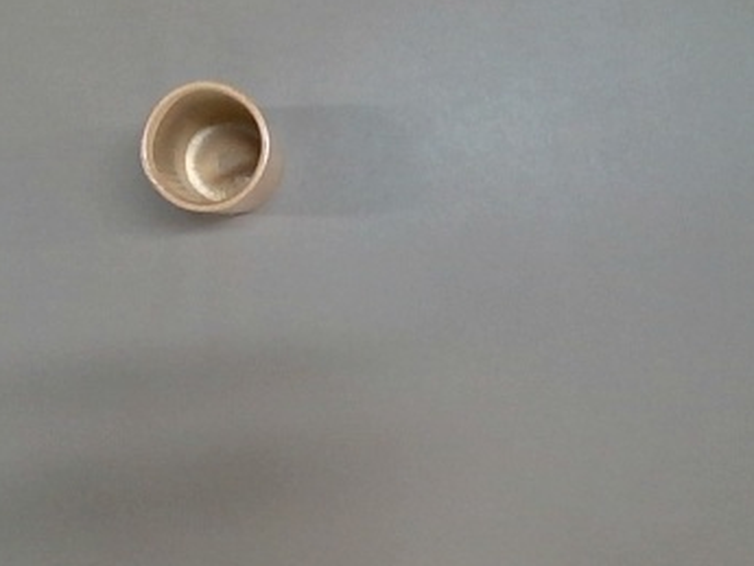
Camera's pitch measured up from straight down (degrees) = 5
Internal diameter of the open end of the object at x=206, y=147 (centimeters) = 7.3
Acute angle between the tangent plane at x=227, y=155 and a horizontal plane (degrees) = 15
